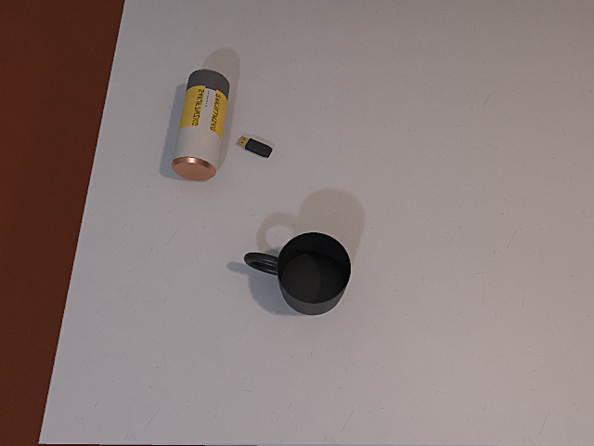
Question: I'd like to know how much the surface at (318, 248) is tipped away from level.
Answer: 88 degrees.

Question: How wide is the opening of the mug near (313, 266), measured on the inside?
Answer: 7.4 centimeters.

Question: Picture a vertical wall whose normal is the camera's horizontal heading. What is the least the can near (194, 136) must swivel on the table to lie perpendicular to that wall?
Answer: 5 degrees.

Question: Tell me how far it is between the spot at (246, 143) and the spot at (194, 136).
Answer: 7.4 centimeters.

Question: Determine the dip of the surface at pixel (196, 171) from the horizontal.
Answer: 90 degrees.

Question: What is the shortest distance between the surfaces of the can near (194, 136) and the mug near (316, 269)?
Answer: 11.5 centimeters.

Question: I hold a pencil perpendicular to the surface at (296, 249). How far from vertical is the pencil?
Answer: 88 degrees.

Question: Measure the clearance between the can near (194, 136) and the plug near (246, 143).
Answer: 2.1 centimeters.

